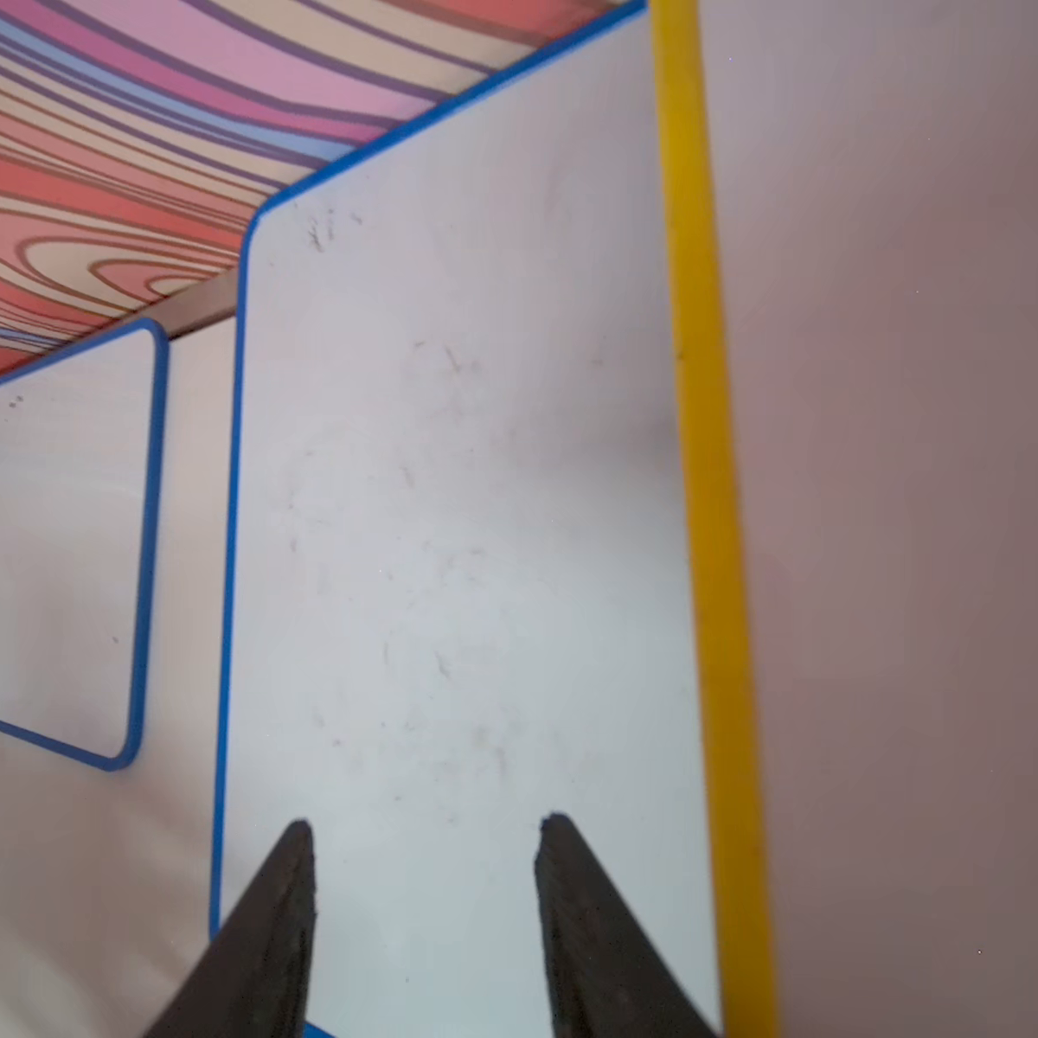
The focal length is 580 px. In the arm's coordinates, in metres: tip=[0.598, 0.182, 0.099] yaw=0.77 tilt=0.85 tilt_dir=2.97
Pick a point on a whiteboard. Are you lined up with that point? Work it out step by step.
Whiteboard: pixel (31, 654)
Going straight down, the gripper lands at: (597, 766)
Gap right in the picture: about -0.346 m
Gap up in the picture: about 0.022 m
Picture right, in the arm's axes = (cos(yaw), sin(yaw)) = (cos(0.77), sin(0.77)) = (0.718, 0.696)
Picture up, in the arm's axes = (-sin(yaw), cos(yaw)) = (-0.696, 0.718)
Move = gap right * picture right + gap up * picture up = -0.346 * (0.718, 0.696) + 0.022 * (-0.696, 0.718) = (-0.264, -0.225) m
Target = tip + move = (0.598, 0.182) + (-0.264, -0.225) = (0.334, -0.043) m
Length of the move = sqrt((-0.264)^2 + (-0.225)^2) = 0.347 m
Lined up (within 0.02 m)? 0.347 >= 0.02, so no
